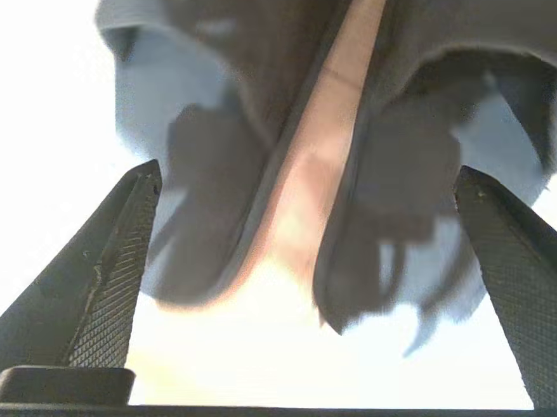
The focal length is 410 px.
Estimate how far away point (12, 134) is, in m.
0.206
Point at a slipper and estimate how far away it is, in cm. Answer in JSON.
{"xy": [219, 28], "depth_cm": 16.0}
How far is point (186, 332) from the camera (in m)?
0.221
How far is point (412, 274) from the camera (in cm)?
18.9
